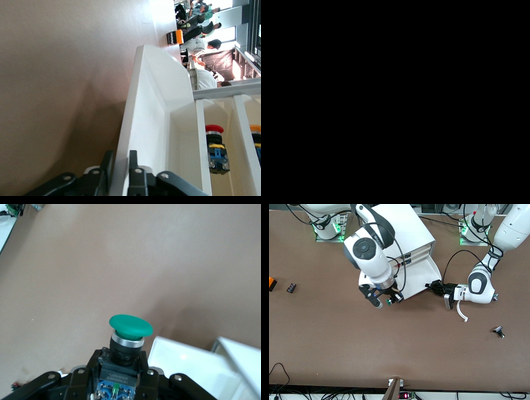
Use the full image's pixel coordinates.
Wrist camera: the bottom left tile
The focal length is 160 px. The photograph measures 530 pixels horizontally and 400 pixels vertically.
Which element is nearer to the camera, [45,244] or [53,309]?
[45,244]

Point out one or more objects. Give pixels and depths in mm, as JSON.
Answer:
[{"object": "button", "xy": [131, 326], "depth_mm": 136}]

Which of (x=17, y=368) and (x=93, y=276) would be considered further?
(x=17, y=368)

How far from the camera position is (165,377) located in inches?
4.57

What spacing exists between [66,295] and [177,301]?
318 millimetres

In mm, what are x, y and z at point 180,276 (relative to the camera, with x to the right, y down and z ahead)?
(121, -65, 388)

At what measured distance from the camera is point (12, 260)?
47.8cm

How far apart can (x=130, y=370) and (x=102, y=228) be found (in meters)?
0.371

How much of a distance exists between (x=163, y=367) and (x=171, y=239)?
11.97 inches

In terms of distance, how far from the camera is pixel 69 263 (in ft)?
1.446

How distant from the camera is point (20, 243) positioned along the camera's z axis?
45.8 centimetres

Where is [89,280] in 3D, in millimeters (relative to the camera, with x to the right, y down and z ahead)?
(-119, -62, 441)

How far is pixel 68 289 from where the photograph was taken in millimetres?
462

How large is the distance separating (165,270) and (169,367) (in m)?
0.232

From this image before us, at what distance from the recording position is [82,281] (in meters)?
0.446

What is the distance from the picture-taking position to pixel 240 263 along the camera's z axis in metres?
0.355

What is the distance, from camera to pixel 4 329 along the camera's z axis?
55.2 centimetres

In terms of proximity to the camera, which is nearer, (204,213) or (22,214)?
(204,213)
